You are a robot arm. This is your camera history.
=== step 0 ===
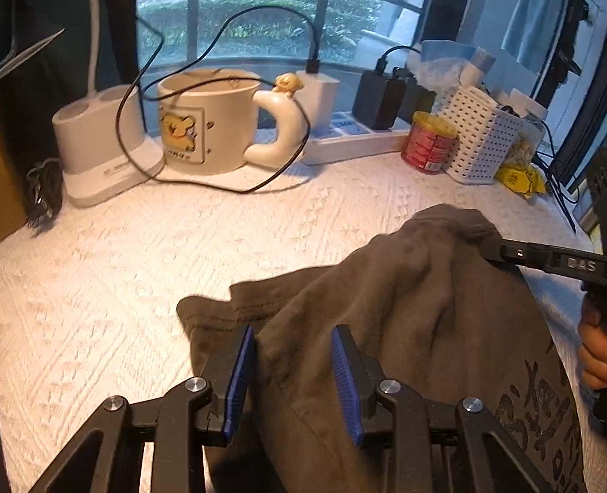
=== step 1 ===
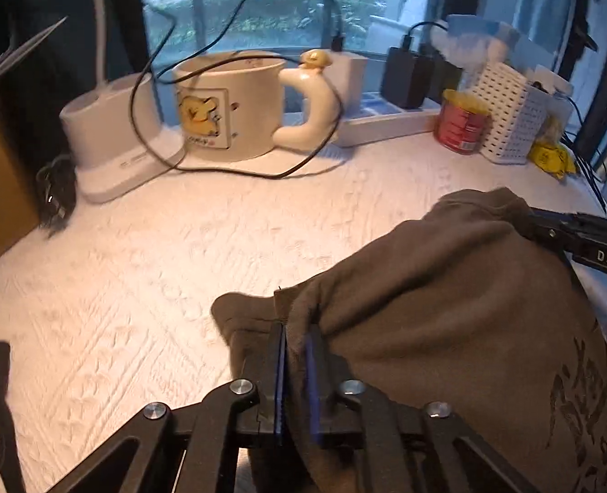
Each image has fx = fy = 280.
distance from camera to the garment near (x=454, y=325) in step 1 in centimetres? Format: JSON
{"value_cm": 11.0}

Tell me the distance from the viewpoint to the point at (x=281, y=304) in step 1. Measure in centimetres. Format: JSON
{"value_cm": 12.3}

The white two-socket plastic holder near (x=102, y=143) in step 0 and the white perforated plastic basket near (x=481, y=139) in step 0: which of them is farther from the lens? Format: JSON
{"value": "white perforated plastic basket"}

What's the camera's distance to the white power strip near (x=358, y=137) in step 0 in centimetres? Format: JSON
{"value_cm": 28.1}

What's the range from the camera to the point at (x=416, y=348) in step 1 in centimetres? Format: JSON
{"value_cm": 10.7}

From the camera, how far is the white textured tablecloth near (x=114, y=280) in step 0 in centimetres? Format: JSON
{"value_cm": 15.0}

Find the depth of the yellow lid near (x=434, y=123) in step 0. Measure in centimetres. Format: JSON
{"value_cm": 27.6}

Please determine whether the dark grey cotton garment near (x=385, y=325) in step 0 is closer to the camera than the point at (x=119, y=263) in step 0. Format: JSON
{"value": true}

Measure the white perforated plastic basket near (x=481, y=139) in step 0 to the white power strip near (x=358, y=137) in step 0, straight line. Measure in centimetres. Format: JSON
{"value_cm": 15.2}

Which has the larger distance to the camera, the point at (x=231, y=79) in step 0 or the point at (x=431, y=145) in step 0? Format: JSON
{"value": "point at (x=431, y=145) in step 0"}

